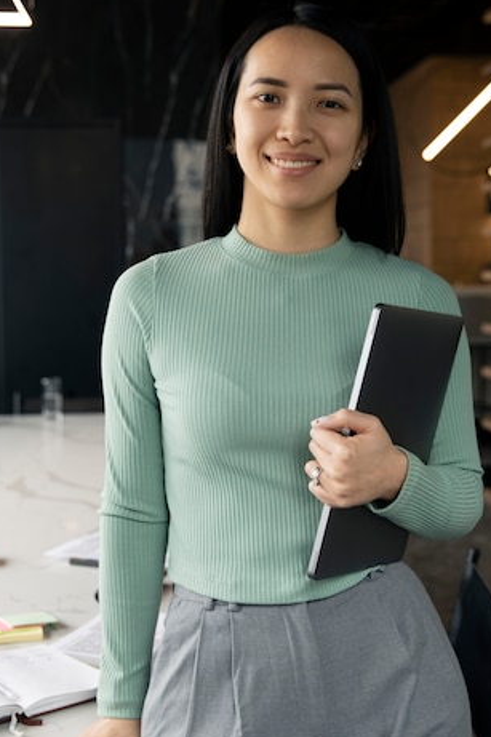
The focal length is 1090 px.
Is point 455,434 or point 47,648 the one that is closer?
point 455,434

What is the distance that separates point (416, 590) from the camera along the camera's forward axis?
1256mm

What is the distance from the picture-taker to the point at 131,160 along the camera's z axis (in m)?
6.30

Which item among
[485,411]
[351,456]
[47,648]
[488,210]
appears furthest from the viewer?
[488,210]

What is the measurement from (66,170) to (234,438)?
5.36 meters

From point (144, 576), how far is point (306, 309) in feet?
1.14

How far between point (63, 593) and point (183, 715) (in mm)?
852

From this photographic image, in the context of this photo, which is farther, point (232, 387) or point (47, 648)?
point (47, 648)

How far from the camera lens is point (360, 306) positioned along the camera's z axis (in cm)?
125

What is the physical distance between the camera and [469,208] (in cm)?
1190

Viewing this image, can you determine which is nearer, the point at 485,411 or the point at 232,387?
the point at 232,387

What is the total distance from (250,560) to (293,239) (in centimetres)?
37

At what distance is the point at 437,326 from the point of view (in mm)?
1199

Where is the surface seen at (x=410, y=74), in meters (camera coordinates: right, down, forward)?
(1.93, -3.45, 12.71)

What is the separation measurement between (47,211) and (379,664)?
547 centimetres

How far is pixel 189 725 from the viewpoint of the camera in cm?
114

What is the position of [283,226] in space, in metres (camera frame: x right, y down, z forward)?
(0.04, -0.16, 1.26)

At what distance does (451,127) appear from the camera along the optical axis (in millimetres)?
2237

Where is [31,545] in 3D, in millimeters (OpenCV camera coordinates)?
(-445, 368, 2283)

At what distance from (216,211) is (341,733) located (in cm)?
64

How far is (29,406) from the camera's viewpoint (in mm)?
4549

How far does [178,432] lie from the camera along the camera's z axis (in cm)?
120

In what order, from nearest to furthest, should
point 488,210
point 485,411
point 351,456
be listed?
point 351,456 < point 485,411 < point 488,210
